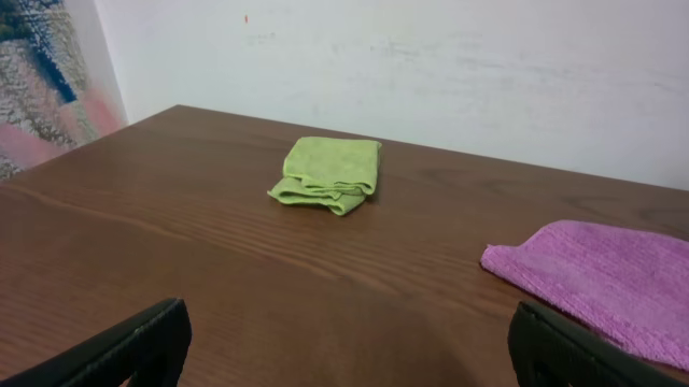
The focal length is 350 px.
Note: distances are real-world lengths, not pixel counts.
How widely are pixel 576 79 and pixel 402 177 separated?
1.001ft

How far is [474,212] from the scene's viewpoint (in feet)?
1.47

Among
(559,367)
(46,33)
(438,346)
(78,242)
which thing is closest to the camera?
(559,367)

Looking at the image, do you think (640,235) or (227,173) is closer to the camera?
(640,235)

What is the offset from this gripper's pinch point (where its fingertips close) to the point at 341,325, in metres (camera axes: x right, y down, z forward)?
(-0.004, 0.076, 0.197)

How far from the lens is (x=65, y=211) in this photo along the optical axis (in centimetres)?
40.0

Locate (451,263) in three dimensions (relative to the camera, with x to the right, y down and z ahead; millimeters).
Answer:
(108, 73, 363)

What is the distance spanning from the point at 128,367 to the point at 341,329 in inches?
9.27

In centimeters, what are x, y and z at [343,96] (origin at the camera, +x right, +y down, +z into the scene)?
(-0.7, -18.0, 64.1)

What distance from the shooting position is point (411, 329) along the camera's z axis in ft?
0.96

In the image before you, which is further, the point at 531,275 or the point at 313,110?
the point at 313,110

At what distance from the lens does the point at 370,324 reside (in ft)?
0.97

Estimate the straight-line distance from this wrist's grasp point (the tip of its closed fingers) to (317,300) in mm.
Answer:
228

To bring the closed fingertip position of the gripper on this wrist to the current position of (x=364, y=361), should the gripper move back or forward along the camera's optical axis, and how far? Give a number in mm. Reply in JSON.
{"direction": "forward", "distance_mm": 171}

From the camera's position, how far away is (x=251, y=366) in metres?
0.26

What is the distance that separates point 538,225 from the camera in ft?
1.41

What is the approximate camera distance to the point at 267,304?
30.5 cm

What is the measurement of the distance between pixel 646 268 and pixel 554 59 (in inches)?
12.58

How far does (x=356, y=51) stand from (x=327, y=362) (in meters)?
0.50

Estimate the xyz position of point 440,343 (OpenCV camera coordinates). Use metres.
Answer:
(0.076, 0.122, 0.283)

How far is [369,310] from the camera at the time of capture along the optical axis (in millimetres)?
307

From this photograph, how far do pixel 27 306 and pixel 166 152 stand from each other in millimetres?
295

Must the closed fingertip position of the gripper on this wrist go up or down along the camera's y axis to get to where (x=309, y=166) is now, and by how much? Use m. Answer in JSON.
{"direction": "up", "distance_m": 0.069}

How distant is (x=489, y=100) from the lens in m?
0.57

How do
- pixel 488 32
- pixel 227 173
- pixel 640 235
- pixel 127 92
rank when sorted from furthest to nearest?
pixel 127 92 → pixel 488 32 → pixel 227 173 → pixel 640 235

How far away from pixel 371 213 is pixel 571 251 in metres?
0.23

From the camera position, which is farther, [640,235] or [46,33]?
[46,33]
